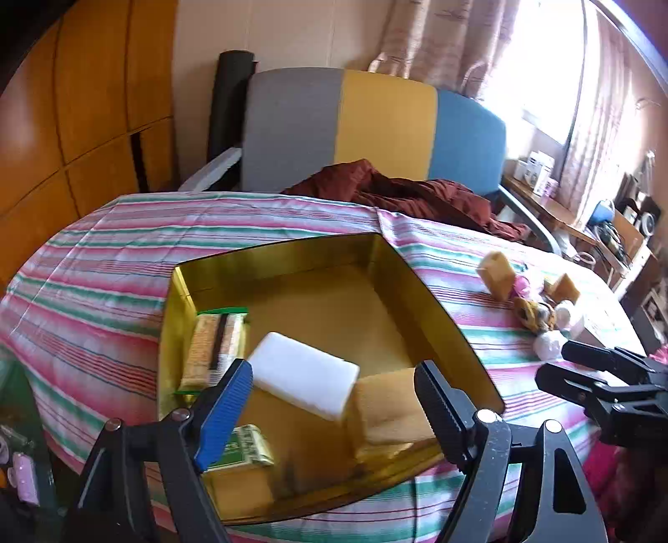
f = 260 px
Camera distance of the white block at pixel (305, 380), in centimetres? I'd estimate 21.5 centimetres.
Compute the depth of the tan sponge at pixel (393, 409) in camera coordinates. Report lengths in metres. Close to 0.141 metres.
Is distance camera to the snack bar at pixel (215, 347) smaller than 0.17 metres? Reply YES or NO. NO
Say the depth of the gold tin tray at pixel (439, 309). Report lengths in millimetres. About 256 millimetres from the camera.
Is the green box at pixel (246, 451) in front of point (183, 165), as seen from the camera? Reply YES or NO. YES
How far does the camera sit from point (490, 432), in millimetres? 61 millimetres from the camera.
